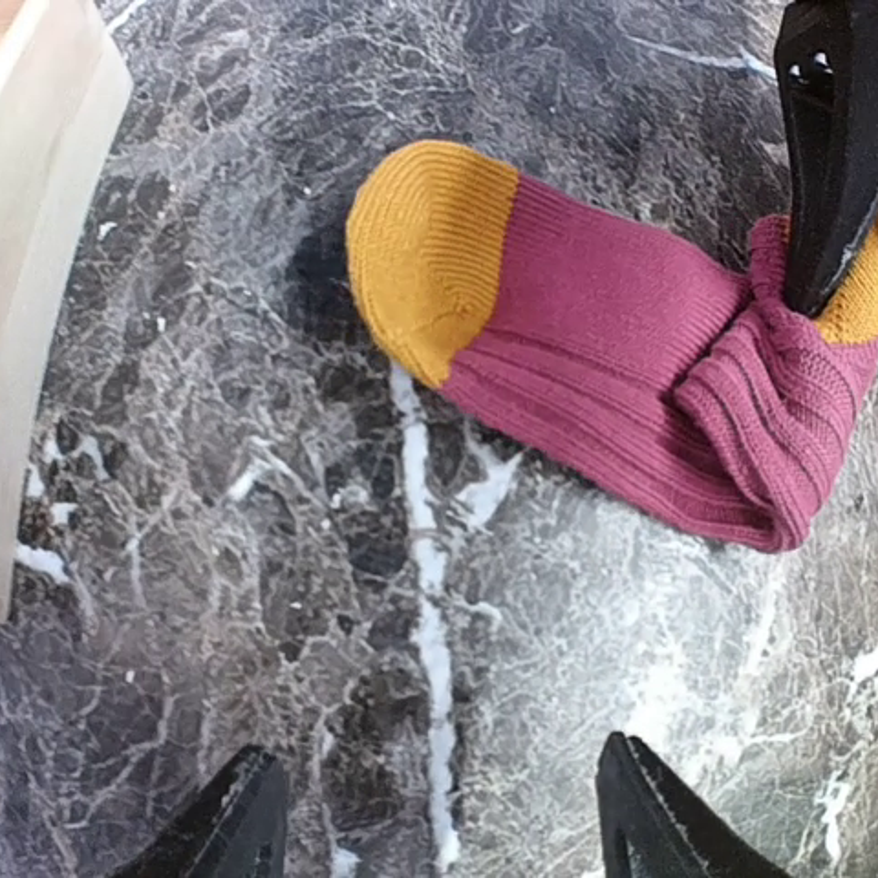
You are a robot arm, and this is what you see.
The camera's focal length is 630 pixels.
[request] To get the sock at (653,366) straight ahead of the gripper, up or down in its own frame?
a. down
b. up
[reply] b. up
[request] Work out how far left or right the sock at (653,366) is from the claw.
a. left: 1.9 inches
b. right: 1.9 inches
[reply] b. right: 1.9 inches
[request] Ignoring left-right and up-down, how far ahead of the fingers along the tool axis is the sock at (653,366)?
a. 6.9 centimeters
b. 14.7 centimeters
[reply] a. 6.9 centimeters
